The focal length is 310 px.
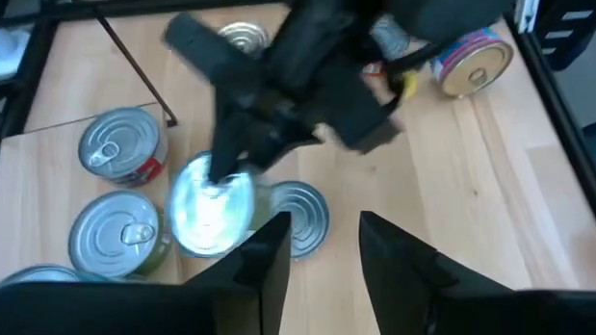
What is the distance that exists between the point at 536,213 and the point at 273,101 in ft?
1.113

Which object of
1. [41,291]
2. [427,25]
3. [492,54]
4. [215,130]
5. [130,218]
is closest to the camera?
[41,291]

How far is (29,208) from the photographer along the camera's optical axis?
1.090 ft

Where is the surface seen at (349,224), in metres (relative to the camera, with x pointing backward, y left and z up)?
(-0.355, -0.059, -0.065)

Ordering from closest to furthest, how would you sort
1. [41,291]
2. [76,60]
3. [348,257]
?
[41,291] → [348,257] → [76,60]

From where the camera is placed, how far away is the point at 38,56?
46.4 centimetres

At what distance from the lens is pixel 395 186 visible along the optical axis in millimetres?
373

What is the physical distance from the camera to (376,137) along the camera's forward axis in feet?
0.651

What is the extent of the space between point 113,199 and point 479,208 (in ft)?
1.291

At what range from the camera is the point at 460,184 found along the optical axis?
370 mm

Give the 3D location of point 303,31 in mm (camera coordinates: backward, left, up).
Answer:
(-192, -4, 83)

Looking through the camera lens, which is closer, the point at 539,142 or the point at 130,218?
the point at 130,218

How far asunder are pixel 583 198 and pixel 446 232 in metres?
0.170

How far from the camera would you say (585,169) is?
1.203 feet

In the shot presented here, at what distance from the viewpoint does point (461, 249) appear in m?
0.339

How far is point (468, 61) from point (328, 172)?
0.209 meters

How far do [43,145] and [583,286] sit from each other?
61.6 centimetres

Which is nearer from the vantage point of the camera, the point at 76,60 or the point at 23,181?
the point at 23,181

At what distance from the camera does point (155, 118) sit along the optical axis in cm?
33.7

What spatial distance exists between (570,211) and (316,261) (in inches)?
11.69

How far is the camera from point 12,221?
0.326 m

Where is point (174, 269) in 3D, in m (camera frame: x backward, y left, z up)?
(-0.302, 0.120, -0.099)

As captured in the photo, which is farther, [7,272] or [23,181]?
[23,181]
